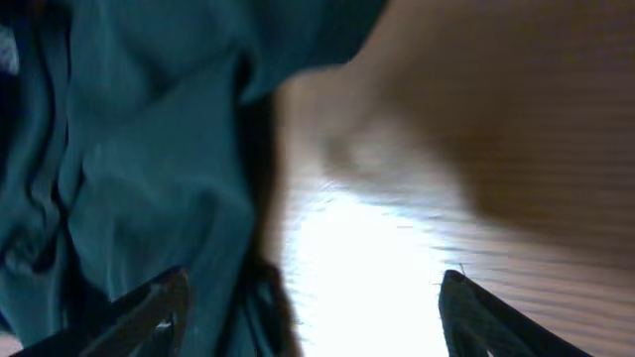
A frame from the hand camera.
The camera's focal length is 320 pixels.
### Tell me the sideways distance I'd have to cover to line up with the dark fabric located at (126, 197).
10.1 cm to the left.

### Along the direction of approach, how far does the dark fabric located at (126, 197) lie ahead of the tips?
7.9 cm.

